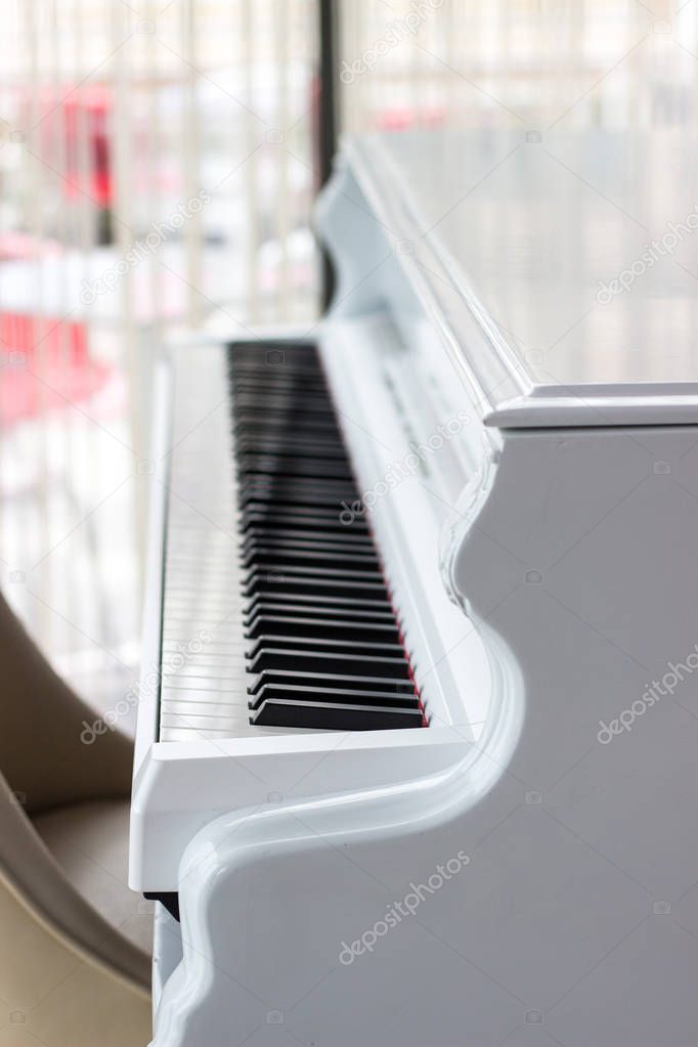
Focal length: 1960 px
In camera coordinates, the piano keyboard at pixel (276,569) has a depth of 148.1 cm.
